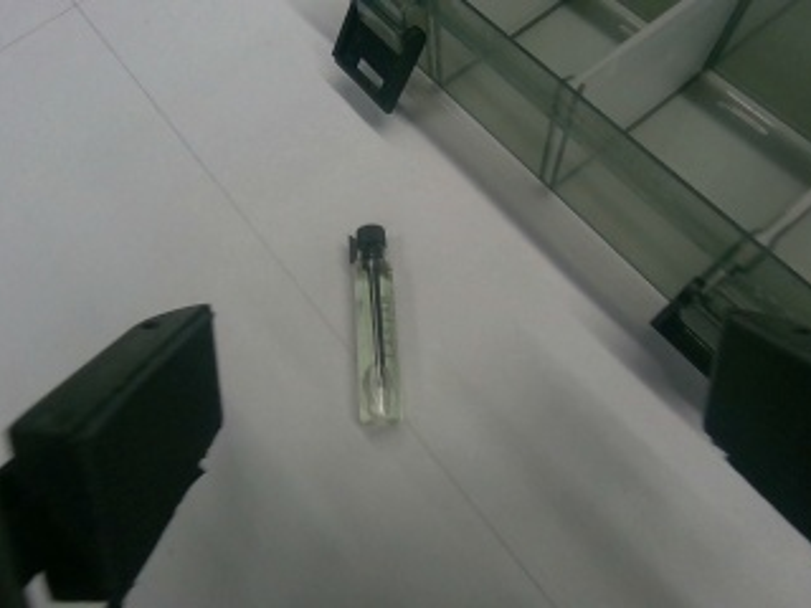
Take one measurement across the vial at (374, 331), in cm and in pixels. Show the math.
True size ~ 5.1 cm
Opposite edges: (369, 226), (379, 423)
Apparent size = sqrt((379 - 369)**2 + (423 - 226)**2) = 197 px
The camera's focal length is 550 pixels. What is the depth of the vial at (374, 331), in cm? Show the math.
Depth = focal length * true size / apparent size = 550 * 5.1 / 197 = 14.2 cm
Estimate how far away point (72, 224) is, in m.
0.16
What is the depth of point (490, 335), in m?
0.14
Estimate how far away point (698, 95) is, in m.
0.16
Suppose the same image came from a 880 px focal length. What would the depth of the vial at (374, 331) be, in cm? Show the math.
Depth = focal length * true size / apparent size = 880 * 5.1 / 197 = 22.8 cm
